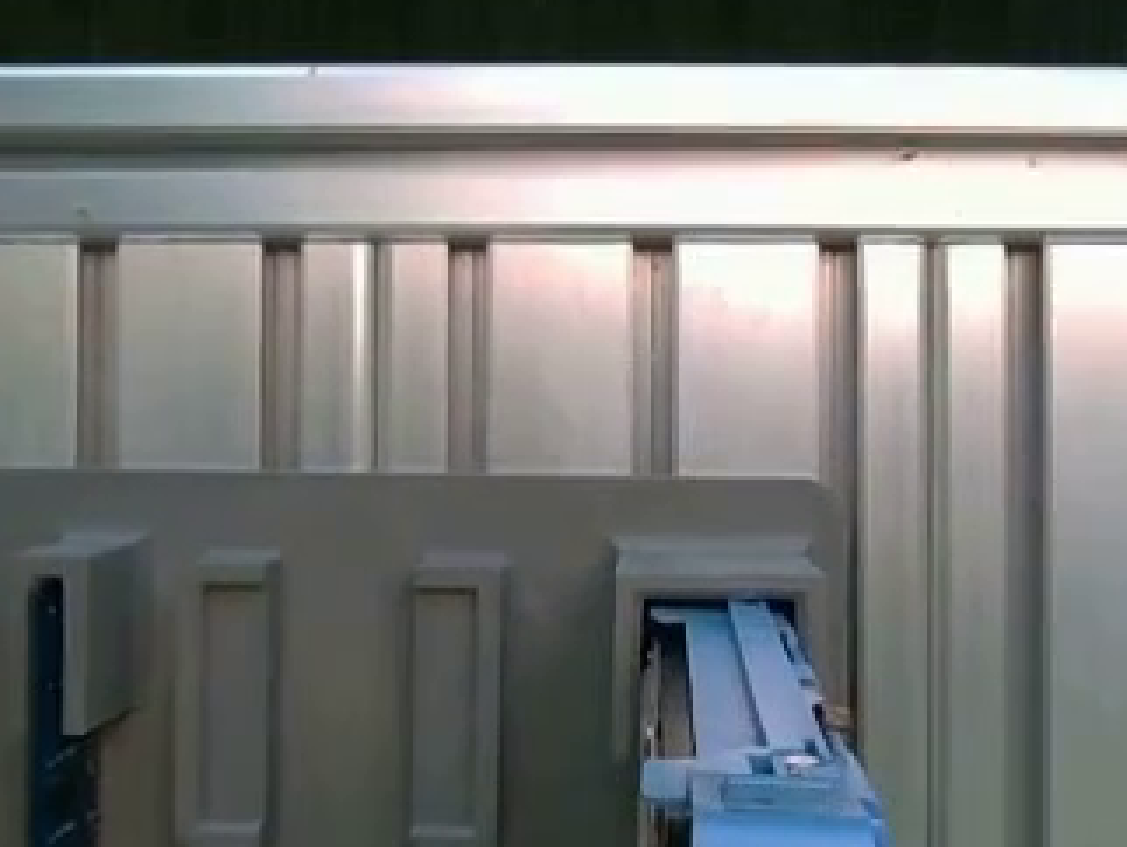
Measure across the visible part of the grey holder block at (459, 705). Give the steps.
Real size ~ 1.8 cm
Edges: (411, 705), (498, 705)
Apparent size = 498 - 411 = 87 px
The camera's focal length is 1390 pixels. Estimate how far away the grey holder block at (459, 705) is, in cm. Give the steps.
Depth = focal length * real size / apparent size = 1390 * 1.8 / 87 = 28.8 cm
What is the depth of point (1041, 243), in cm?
29.7
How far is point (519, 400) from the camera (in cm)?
29.4
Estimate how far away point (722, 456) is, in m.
0.294
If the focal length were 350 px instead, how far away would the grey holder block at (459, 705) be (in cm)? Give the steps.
Depth = focal length * real size / apparent size = 350 * 1.8 / 87 = 7.2 cm
